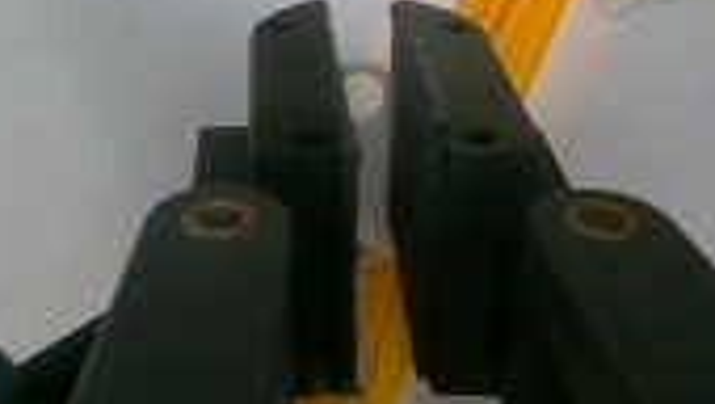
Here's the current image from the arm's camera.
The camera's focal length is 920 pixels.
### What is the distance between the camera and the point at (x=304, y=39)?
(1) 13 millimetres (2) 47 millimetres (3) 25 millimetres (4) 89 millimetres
4

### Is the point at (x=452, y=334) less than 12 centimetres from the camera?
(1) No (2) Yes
2

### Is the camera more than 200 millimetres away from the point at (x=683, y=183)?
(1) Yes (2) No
2

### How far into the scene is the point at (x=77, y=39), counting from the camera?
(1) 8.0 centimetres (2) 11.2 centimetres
2

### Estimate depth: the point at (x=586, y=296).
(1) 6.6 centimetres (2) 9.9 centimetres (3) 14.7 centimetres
1

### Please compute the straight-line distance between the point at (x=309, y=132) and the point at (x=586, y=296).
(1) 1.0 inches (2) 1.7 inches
1

